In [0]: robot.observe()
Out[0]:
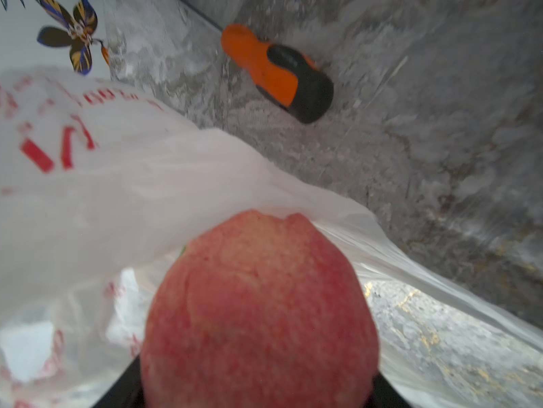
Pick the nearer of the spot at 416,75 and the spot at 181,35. The spot at 416,75 is nearer the lens.
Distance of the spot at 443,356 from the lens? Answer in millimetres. The depth is 142 mm.
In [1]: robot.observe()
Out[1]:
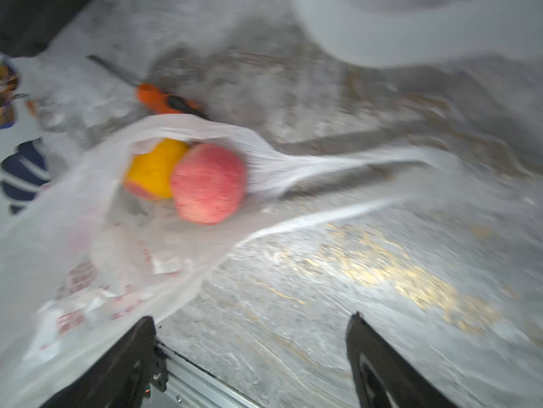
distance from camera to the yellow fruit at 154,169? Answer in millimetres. Somewhere near 205 mm.
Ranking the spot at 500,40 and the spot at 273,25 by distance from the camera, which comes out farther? I think the spot at 273,25.
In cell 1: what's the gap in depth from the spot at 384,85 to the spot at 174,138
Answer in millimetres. It's 32 mm deeper.
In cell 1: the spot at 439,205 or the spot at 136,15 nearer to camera The spot at 439,205 is closest.
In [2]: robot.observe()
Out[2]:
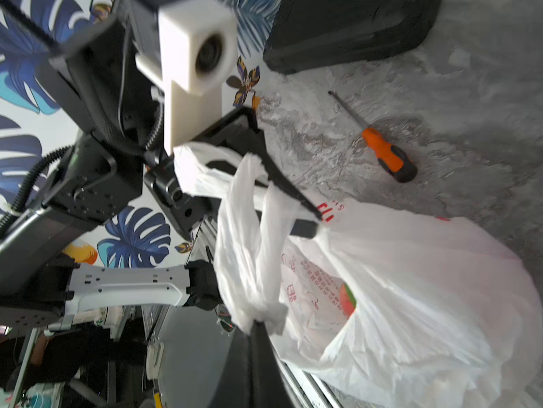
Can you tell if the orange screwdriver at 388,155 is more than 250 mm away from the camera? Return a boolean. true
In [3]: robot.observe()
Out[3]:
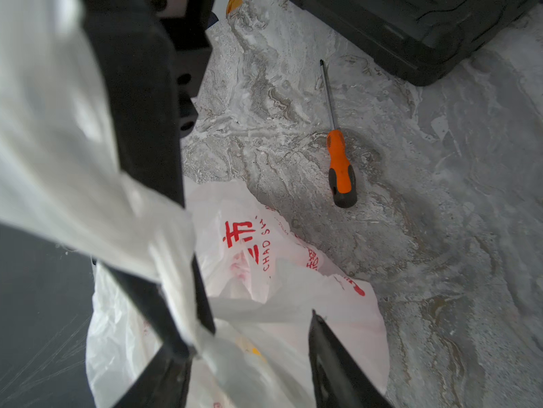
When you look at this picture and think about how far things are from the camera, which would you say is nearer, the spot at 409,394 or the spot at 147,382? I'd say the spot at 147,382.
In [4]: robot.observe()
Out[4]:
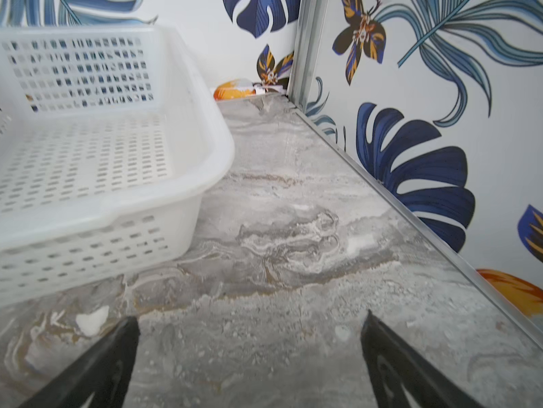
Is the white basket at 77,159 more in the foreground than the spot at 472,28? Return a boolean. false
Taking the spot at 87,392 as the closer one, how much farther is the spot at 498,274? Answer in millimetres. The spot at 498,274 is 178 mm farther back.
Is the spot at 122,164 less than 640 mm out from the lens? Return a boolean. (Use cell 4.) true
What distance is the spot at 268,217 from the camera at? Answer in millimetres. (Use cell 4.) Around 240 mm.
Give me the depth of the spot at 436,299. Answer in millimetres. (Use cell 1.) I'd estimate 181 mm.
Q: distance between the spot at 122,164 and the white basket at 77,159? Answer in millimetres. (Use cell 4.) Straight line: 59 mm.
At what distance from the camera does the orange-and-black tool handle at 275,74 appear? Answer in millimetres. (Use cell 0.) Around 142 mm.
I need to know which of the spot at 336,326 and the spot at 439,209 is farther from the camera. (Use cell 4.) The spot at 439,209, I'd say.
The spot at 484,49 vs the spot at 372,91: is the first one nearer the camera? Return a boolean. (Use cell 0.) true
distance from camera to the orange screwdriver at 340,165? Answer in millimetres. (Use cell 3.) I'd say 312 mm.
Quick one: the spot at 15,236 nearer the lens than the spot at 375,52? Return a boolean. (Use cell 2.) true
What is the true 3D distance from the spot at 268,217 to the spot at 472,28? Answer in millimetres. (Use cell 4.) It comes to 234 mm.
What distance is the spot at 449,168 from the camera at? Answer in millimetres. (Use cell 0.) Close to 124 mm.
